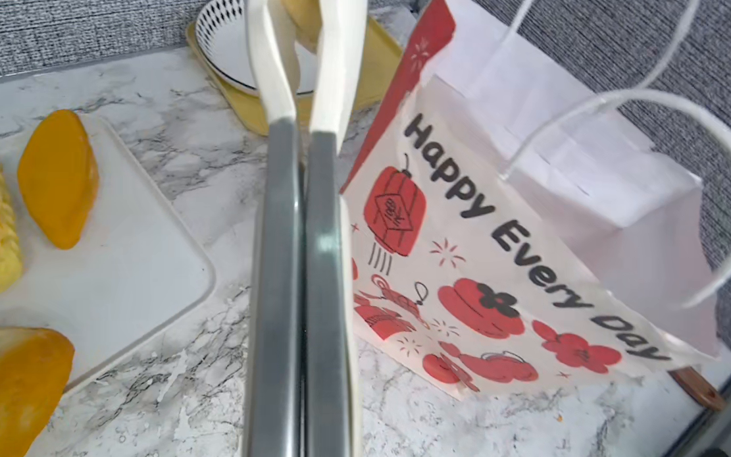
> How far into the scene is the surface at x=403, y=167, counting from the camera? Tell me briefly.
Close to 10.6 inches.
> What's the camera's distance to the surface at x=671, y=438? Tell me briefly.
Looks like 20.4 inches.
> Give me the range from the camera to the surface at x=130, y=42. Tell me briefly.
22.7 inches.
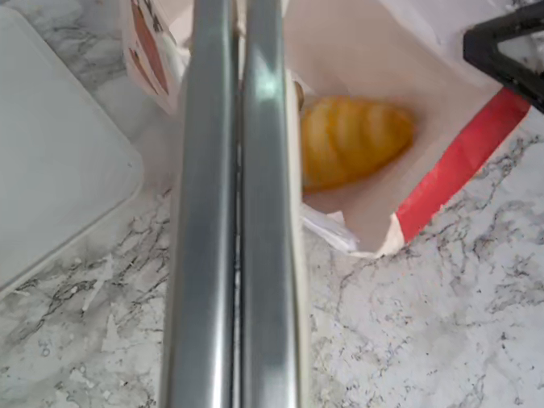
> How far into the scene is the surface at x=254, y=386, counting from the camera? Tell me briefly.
Close to 2.9 inches.
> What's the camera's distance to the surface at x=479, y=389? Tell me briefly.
Looks like 17.9 inches.
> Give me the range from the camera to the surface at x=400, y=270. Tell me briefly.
19.2 inches.
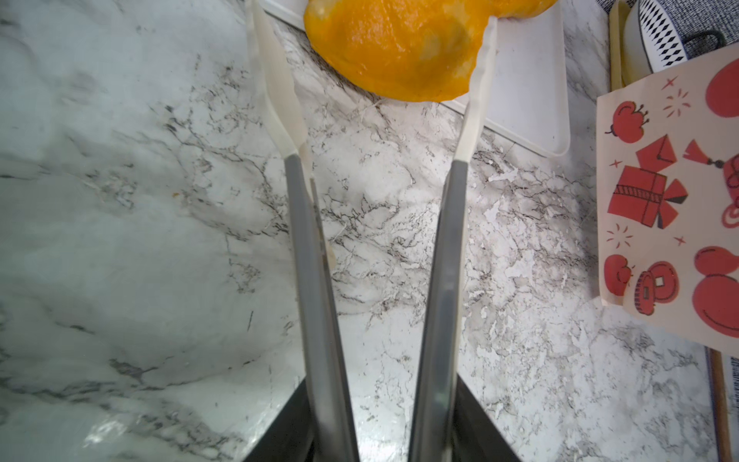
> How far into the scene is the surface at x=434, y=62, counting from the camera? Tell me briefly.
Close to 6.2 inches.
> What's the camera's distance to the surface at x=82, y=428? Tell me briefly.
Looks like 4.3 inches.
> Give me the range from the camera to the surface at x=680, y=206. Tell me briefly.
8.3 inches.
